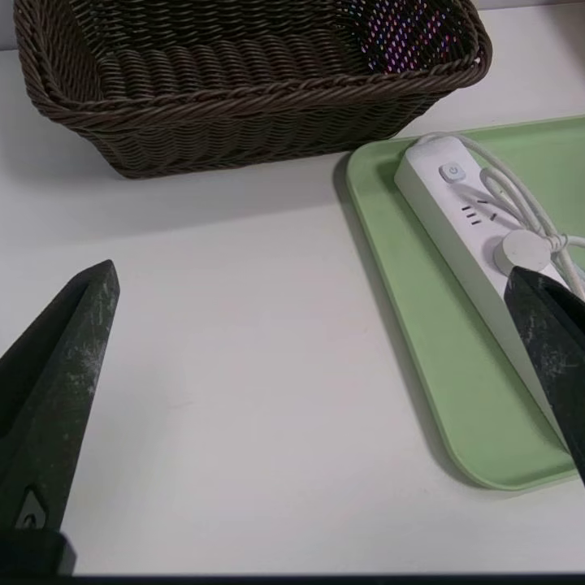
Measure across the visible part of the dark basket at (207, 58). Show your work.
Real size ≈ 26.0 cm
Edges: (27, 88), (455, 88)
Size in the image = 455 - 27 = 428 px
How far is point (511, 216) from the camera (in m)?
0.36
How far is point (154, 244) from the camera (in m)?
0.37
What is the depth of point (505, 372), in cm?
34.3
